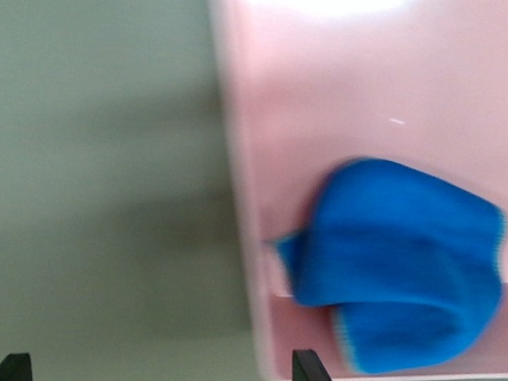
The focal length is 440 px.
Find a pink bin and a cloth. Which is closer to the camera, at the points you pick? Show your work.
Pink bin: at (372, 92), depth ~ 33.8 cm
Cloth: at (396, 276), depth ~ 30.6 cm
Compare the depths: 30.6 < 33.8
Answer: cloth
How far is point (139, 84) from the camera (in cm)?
35.9
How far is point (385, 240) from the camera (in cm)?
33.3
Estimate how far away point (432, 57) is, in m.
0.324
